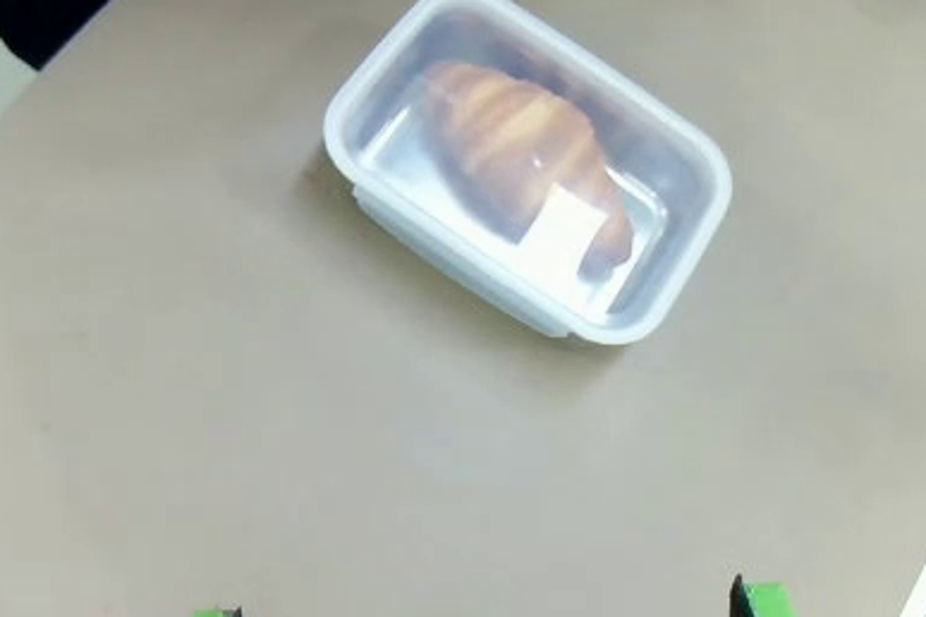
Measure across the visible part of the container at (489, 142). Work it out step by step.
Physical size ≈ 19.5 cm
Opposite edges: (364, 61), (687, 276)
Size in pixels = √((687 - 364)² + (276 - 61)²) = 388 px
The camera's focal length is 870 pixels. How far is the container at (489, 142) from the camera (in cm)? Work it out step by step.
Distance from the camera = focal length · physical size / size in pixels = 870 · 19.5 / 388 = 43.7 cm
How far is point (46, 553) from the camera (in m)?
0.40
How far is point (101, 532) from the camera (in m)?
0.40
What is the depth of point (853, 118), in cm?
53.3
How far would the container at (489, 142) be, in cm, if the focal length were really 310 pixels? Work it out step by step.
Distance from the camera = focal length · physical size / size in pixels = 310 · 19.5 / 388 = 15.6 cm
